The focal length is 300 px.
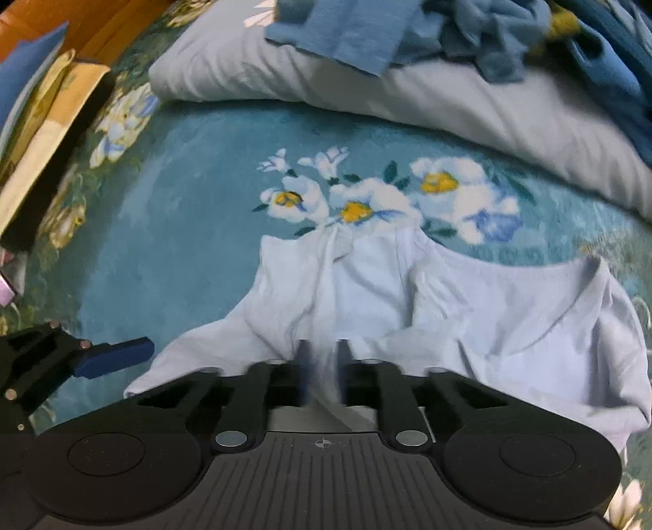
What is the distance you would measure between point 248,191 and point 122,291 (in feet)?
0.622

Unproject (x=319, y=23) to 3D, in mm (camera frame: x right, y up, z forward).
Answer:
(-2, 192, 169)

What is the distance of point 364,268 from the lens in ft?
0.696

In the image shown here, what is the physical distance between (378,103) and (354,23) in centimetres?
8.7

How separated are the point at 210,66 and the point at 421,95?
9.41 inches

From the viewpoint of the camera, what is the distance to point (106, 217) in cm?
34.8

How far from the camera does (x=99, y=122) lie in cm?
44.5

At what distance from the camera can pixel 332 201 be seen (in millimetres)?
260

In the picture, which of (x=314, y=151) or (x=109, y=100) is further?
(x=109, y=100)

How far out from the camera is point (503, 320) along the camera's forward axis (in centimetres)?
18.4

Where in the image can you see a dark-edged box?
[49,135]

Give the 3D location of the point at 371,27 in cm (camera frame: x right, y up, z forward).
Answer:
(3.5, 17.8, 16.0)

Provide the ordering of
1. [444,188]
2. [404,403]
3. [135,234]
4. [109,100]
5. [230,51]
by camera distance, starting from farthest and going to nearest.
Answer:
[109,100] → [135,234] → [230,51] → [444,188] → [404,403]

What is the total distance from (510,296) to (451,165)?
0.122m

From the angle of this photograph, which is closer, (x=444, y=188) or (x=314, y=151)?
(x=444, y=188)

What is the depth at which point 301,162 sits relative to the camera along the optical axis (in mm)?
279

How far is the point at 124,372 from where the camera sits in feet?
0.890

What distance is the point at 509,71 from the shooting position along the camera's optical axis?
174 millimetres
